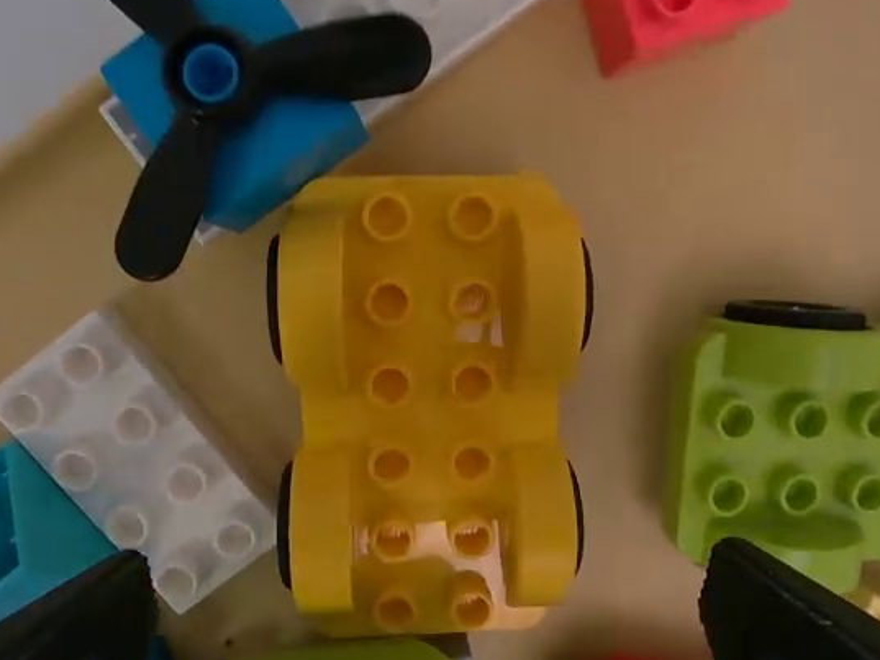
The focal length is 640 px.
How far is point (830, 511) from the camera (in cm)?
13.8
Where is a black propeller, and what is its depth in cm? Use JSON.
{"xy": [213, 79], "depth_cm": 10.4}
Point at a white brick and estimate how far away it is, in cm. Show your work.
Location: (133, 456)
Edge pixels: (42, 349), (235, 576)
Size in pixels = sqrt((235 - 42)^2 + (576 - 349)^2) = 298 px
Actual size: about 6.5 cm
Depth = focal length * actual size / size in pixels = 640 * 6.5 / 298 = 14.0 cm
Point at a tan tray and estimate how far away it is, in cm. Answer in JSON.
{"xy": [649, 162], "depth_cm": 14.9}
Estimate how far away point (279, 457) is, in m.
0.15
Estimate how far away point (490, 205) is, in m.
0.12
